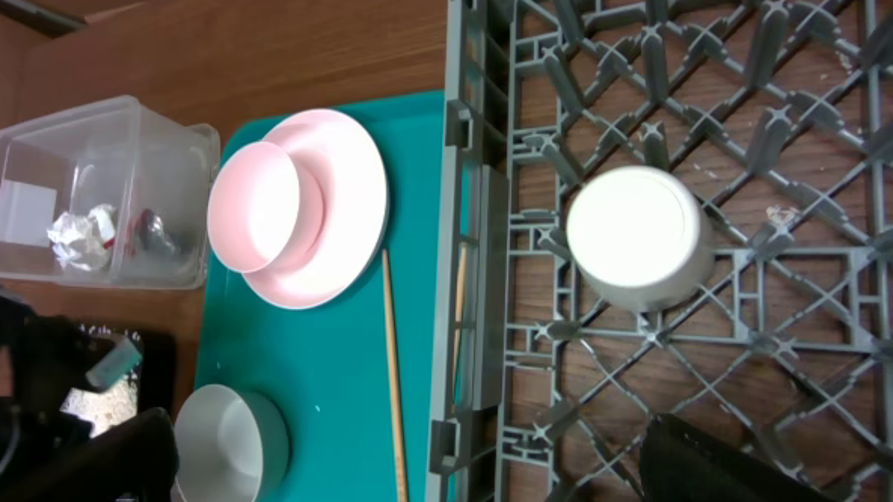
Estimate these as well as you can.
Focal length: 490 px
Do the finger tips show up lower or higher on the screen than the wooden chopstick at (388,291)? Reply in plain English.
In the frame, the finger tips appear lower than the wooden chopstick at (388,291).
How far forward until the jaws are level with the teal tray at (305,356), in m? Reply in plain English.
Only counting the approach direction, the teal tray at (305,356) is forward of the fingertip plane by 0.300 m.
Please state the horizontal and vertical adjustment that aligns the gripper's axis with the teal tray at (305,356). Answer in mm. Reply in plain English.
To line the gripper up with the teal tray at (305,356) in its own frame, it should move 95 mm left and 198 mm down.
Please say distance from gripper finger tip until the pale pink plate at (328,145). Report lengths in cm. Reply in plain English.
Distance from the claw tips to the pale pink plate at (328,145) is estimated at 39.5 cm.
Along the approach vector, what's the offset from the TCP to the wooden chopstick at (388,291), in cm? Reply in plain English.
Measured along the approach axis, the fingertips are short of the wooden chopstick at (388,291) by 29.0 cm.
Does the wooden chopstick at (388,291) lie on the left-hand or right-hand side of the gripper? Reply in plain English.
Relative to my fingers, the wooden chopstick at (388,291) is on my left.
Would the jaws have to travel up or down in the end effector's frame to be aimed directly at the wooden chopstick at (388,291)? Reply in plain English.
For pointing at the wooden chopstick at (388,291), the required vertical shift in gripper coordinates is down.
